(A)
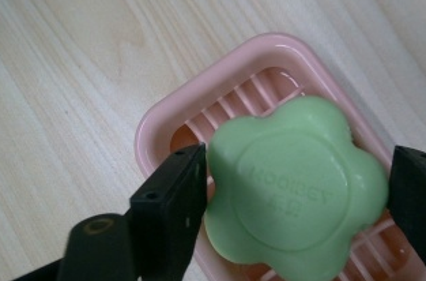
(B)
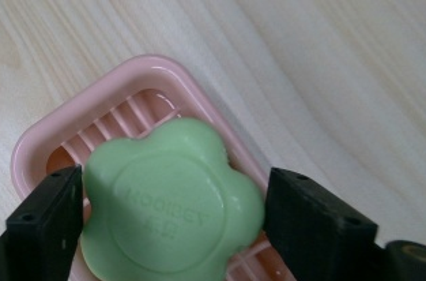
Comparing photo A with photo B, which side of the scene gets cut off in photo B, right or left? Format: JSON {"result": "left"}
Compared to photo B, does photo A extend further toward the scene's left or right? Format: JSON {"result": "left"}
